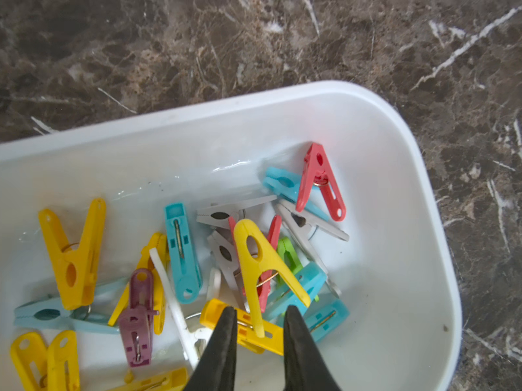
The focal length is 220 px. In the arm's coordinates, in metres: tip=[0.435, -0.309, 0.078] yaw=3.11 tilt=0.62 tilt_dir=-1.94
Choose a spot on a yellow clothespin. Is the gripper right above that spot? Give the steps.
Yellow clothespin: at (266, 267)
Where the gripper would land: (248, 299)
Gap right in the picture ≈ 0.009 m
Gap up in the picture ≈ 0.015 m
Picture right, in the arm's axes = (cos(yaw), sin(yaw)) = (cos(3.11), sin(3.11)) = (-1.000, 0.032)
Picture up, in the arm's axes = (-sin(yaw), cos(yaw)) = (-0.032, -1.000)
Move = gap right * picture right + gap up * picture up = 0.009 * (-1.000, 0.032) + 0.015 * (-0.032, -1.000) = (-0.009, -0.015) m
Target = tip + move = (0.435, -0.309) + (-0.009, -0.015) = (0.426, -0.324) m
Distance to move = sqrt((-0.009)^2 + (-0.015)^2) = 0.017 m
Lined up (within 0.02 m)? 0.017 < 0.02, so yes
